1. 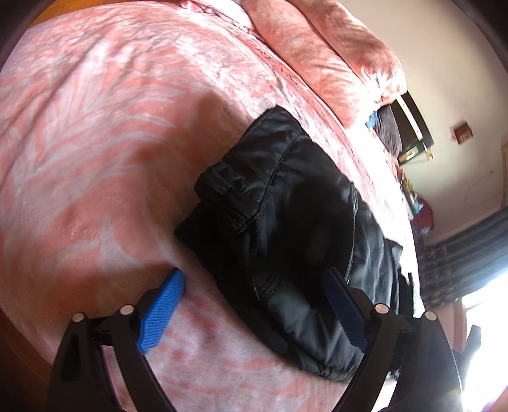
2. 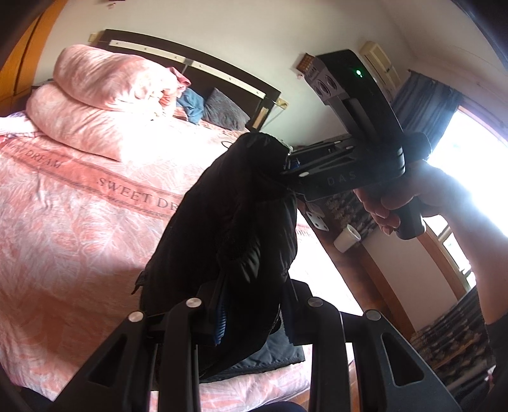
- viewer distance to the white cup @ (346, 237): 81in.
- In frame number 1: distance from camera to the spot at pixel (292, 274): 5in.
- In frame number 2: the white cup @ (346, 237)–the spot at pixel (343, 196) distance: 31in.
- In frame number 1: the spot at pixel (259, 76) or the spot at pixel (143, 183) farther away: The spot at pixel (259, 76).
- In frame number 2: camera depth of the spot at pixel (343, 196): 102in.
